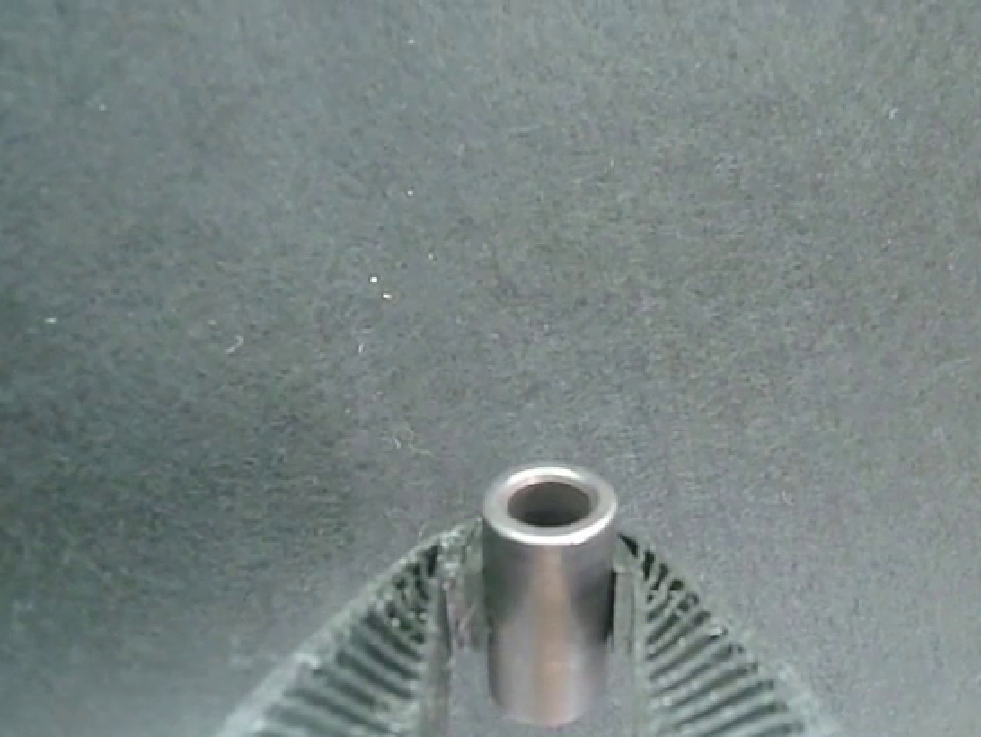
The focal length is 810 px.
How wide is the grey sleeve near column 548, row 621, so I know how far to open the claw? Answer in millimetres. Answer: The estimated width of the grey sleeve near column 548, row 621 is 19 millimetres.
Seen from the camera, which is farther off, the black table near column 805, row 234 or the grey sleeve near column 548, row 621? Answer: Given the black table near column 805, row 234 and the grey sleeve near column 548, row 621, the farther one from the lens is the black table.
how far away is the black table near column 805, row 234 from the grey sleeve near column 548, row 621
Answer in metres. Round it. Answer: The straight-line distance between the grey sleeve near column 548, row 621 and the black table near column 805, row 234 is 0.14 metres.
